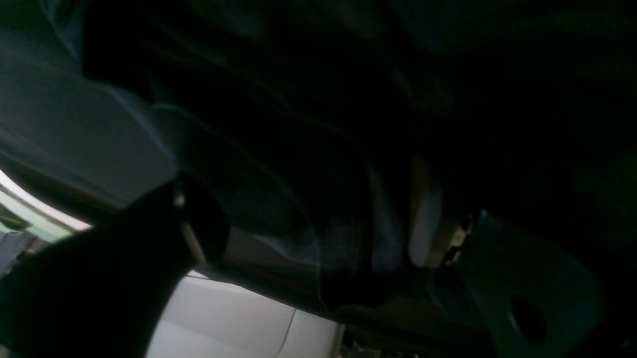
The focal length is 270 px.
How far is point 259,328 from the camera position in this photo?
463 mm

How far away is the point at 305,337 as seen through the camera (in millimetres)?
416

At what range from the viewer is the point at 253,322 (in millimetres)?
474

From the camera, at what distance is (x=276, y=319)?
1.491 ft

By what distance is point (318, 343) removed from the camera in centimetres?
40.4

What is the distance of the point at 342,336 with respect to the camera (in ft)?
1.318

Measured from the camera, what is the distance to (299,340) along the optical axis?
0.419 m

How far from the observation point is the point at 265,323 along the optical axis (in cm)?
46.0
